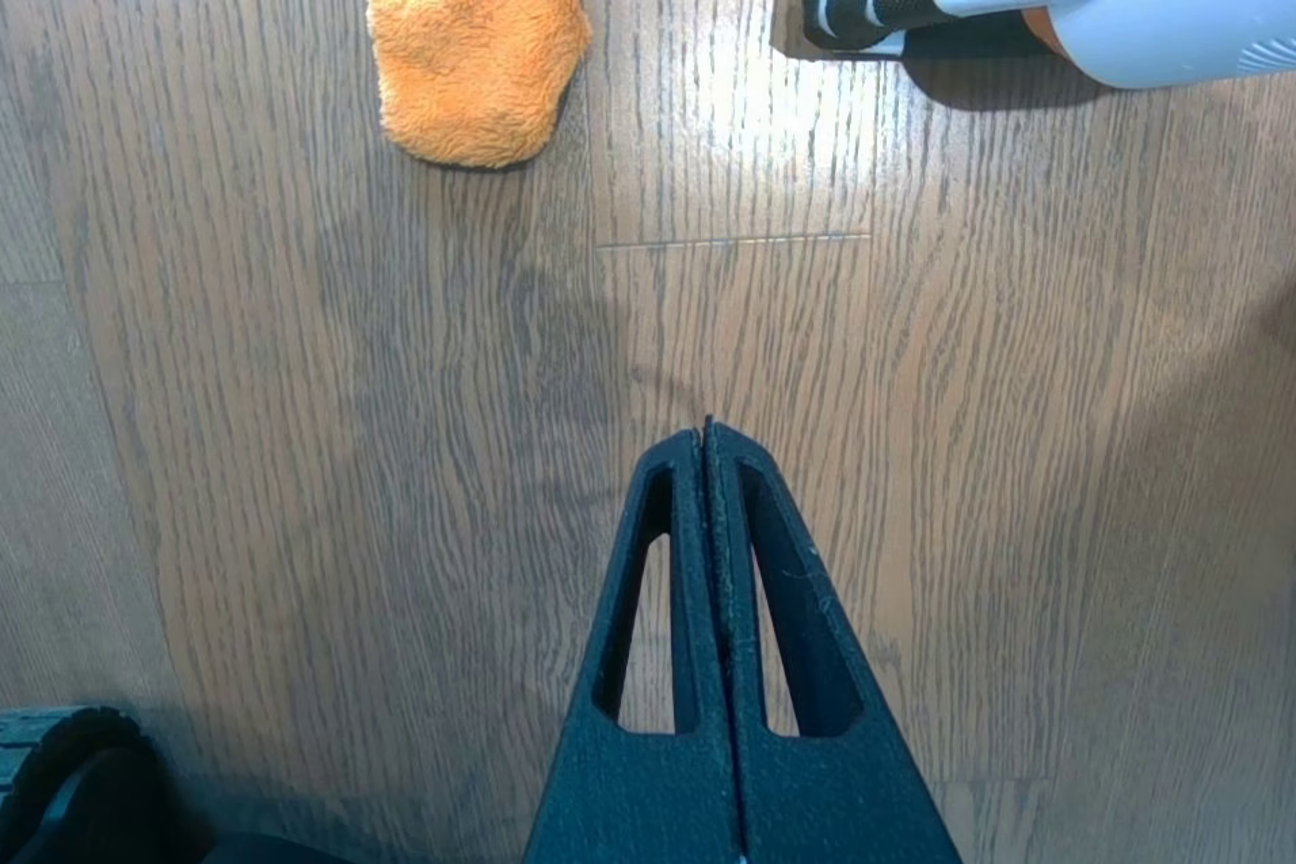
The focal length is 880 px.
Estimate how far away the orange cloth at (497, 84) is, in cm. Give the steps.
Actual span: about 7.9 cm
Edges: (380, 84), (565, 84)
Span in pixels = 565 - 380 = 185 px
Distance = focal length * actual span / span in pixels = 880 * 7.9 / 185 = 37.6 cm
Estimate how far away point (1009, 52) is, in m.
0.380
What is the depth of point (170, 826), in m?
0.518
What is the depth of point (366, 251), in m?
0.409
